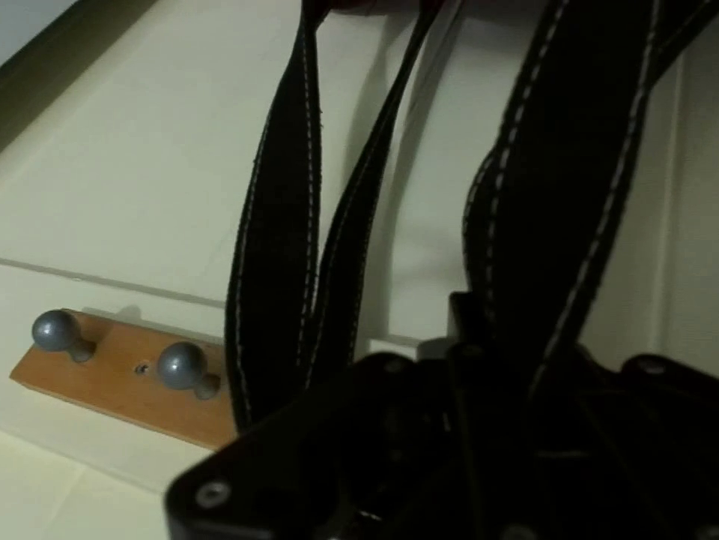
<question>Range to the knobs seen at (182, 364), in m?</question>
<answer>Its depth is about 0.218 m.</answer>
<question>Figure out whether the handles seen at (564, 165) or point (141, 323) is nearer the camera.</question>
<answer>The handles seen at (564, 165) is closest.</answer>
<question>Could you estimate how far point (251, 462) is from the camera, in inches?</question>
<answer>It's 3.6 in away.</answer>
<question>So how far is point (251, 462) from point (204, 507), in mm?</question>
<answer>I get 11 mm.</answer>
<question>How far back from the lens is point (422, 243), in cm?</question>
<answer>30.6 cm, roughly.</answer>
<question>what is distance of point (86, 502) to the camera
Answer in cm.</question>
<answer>Close to 26.7 cm.</answer>
